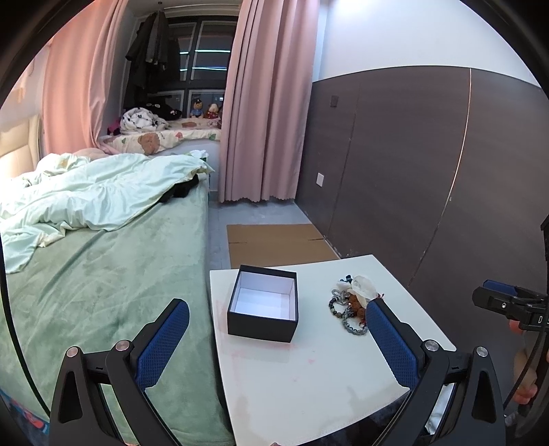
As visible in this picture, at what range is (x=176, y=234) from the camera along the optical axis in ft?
1.789

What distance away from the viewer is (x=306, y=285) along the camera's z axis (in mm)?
439

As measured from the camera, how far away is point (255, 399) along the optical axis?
0.220 metres

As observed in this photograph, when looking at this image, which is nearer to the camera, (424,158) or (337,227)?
(424,158)

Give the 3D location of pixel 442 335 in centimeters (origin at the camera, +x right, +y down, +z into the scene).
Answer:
(35.9, 20.8, 31.3)

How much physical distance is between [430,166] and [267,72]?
1.345m

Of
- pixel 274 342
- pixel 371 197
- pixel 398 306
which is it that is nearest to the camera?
pixel 274 342

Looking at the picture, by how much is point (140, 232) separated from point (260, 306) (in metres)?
0.415

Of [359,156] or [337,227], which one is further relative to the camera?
[337,227]

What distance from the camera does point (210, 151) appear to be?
1576mm

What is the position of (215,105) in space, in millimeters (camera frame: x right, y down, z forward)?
(-713, -1581, 2075)

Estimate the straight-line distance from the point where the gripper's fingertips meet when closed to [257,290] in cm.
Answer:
28.4

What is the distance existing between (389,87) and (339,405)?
4.024ft

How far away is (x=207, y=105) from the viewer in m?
2.127

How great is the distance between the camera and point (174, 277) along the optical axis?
39.8 centimetres

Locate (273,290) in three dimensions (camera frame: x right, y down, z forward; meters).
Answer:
(-0.004, 0.100, 0.401)

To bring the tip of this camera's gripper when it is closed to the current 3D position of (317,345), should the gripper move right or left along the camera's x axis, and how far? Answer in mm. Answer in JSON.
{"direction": "right", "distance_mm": 68}

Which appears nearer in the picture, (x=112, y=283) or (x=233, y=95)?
(x=112, y=283)

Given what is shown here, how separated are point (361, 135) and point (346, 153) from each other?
179mm

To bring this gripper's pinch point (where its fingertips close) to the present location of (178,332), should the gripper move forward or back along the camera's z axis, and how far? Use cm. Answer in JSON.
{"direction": "back", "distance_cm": 4.1}

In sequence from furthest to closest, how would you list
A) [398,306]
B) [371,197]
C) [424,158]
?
[371,197]
[424,158]
[398,306]

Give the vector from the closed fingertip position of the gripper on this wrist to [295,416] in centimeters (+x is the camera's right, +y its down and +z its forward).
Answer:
(2.6, 19.8, 7.2)

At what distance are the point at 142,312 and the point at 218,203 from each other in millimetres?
1613

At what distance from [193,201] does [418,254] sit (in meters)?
0.929

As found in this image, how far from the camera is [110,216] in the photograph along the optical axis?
20.78 inches

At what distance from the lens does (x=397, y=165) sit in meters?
0.816

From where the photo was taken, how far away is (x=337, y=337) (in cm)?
33.0
